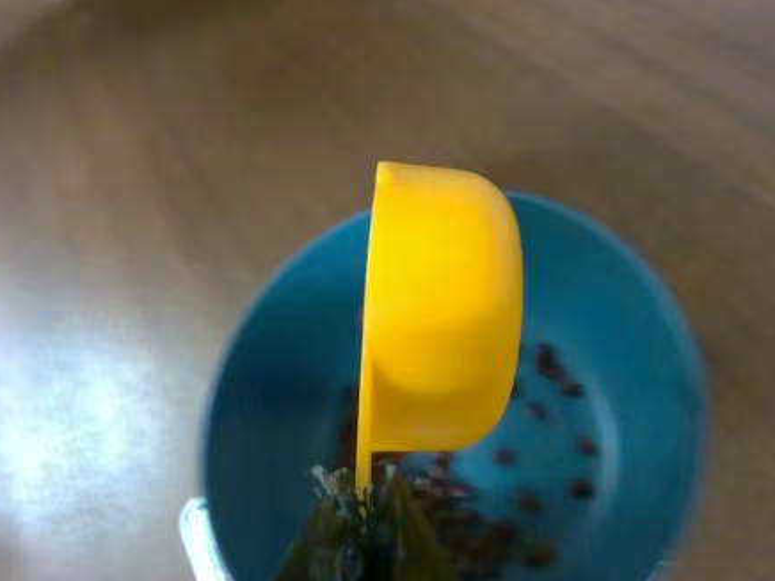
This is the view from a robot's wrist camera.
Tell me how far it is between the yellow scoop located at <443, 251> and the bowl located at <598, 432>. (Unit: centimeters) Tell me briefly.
Approximately 15.2 centimetres.
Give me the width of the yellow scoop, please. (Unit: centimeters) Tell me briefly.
Close to 3.0 centimetres.
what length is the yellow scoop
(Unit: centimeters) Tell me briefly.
Maybe 5.7 centimetres.
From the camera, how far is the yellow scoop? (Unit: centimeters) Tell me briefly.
About 10.5 centimetres.
